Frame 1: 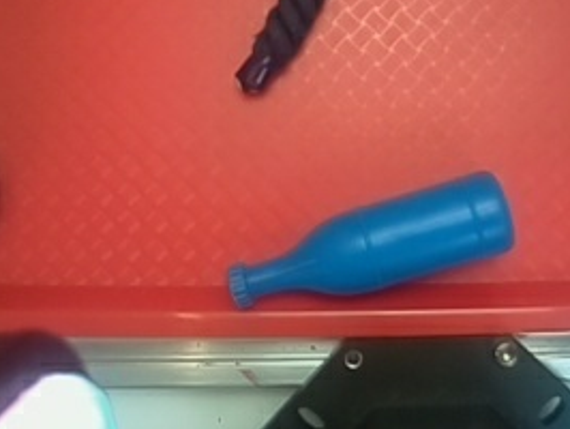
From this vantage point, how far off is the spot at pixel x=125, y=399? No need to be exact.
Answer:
30 cm.
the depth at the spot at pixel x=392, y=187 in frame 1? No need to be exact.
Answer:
29 cm.
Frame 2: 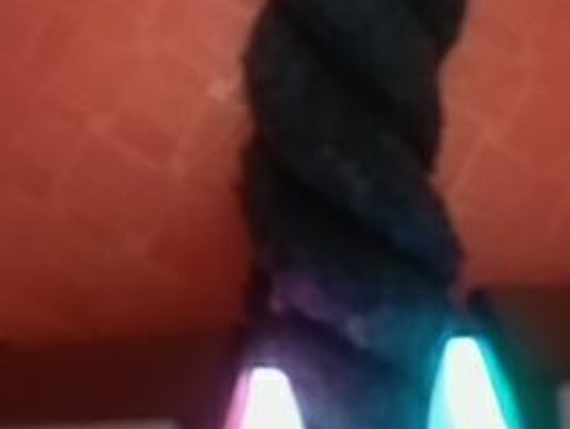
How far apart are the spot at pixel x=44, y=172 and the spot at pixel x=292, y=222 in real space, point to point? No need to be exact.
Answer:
2 cm.
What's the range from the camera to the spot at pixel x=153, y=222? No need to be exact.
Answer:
7 cm.
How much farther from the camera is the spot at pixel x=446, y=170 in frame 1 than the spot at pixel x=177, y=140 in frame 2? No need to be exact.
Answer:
22 cm.
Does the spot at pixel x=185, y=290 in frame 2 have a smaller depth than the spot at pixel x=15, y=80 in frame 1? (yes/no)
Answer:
Yes.
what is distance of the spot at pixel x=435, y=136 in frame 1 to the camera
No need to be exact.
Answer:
29 cm.
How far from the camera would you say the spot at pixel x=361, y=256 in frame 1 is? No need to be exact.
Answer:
27 cm.
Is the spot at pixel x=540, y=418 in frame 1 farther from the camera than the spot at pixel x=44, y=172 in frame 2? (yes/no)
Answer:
Yes.
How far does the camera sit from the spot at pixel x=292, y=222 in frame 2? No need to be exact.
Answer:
6 cm.
